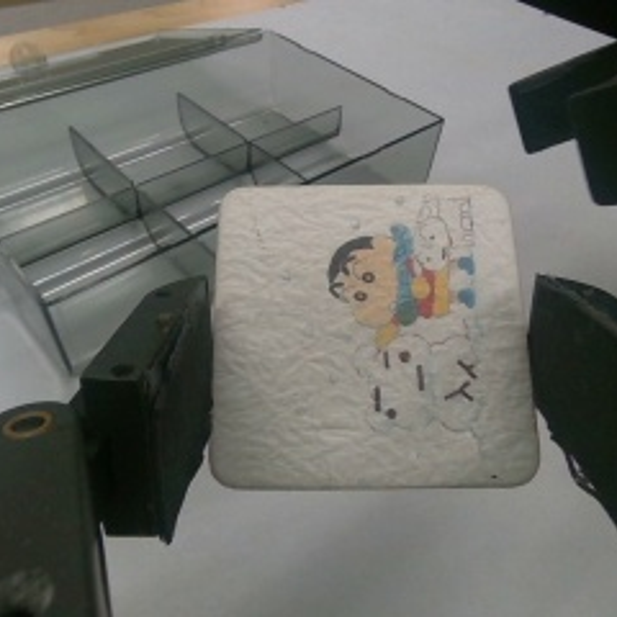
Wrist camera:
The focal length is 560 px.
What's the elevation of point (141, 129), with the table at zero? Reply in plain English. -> Its height is 1.5cm.
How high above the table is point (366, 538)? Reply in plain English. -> It's 0.0cm up.
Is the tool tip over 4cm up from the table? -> Yes.
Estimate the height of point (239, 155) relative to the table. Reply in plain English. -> Its height is 2.2cm.
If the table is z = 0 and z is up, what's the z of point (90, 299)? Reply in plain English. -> Its height is 4.1cm.
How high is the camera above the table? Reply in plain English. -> It's 16.1cm up.
